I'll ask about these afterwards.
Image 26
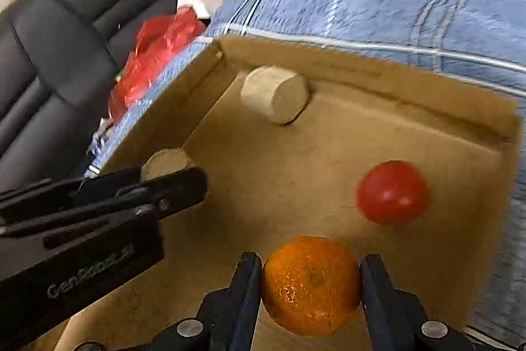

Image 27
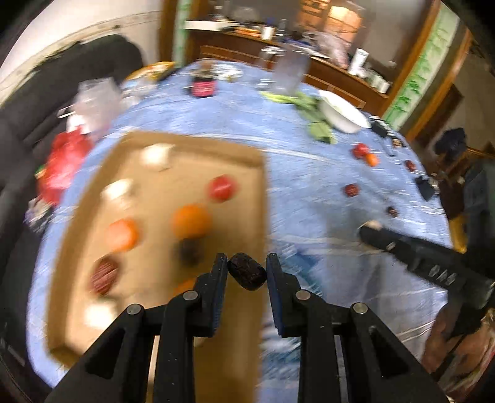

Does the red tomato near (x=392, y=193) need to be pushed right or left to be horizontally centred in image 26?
Left.

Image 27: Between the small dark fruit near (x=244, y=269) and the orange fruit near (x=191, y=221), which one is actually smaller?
The small dark fruit.

